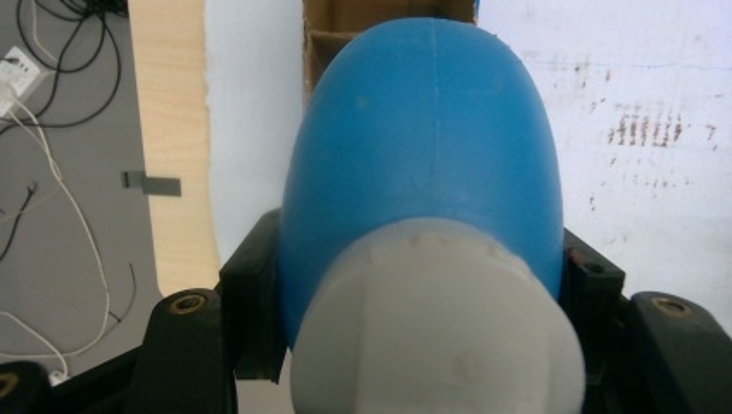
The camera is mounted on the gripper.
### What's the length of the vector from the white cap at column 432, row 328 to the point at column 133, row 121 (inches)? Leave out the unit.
53.2

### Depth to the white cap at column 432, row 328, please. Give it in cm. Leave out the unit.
5.4

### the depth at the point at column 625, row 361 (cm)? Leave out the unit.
7.0

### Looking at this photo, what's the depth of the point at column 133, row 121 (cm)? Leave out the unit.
115.4

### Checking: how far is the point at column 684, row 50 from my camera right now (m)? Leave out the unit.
0.362

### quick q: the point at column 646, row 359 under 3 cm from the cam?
No

